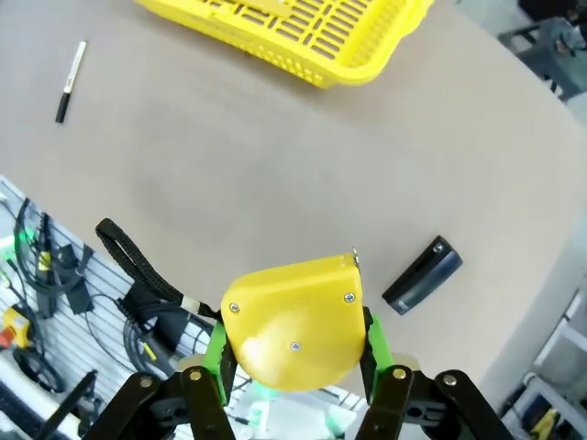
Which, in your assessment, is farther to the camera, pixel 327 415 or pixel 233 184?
pixel 327 415

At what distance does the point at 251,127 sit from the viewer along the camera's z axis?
419mm

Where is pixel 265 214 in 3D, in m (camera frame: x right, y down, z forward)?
(-0.037, -0.018, 0.437)

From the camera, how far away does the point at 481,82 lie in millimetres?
402

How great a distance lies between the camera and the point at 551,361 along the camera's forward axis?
142.4cm

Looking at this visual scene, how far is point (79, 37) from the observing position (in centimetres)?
39.4

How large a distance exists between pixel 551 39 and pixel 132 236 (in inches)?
56.77

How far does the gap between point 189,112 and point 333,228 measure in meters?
0.25

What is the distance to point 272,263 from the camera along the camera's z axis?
0.45 meters

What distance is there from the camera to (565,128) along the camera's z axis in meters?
0.41

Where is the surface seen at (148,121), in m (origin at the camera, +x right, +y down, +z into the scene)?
(-0.203, -0.148, 0.418)

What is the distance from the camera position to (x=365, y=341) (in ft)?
0.40

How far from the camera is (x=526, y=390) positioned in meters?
1.36

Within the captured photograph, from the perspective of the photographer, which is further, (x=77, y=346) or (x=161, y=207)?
(x=77, y=346)

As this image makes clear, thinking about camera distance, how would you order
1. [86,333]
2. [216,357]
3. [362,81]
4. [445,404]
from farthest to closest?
[86,333]
[362,81]
[216,357]
[445,404]

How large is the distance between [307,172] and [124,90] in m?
0.29

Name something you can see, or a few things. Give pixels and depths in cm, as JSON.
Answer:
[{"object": "small yellow tape measure", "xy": [293, 314], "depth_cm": 11.9}]

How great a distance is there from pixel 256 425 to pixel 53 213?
54.5cm
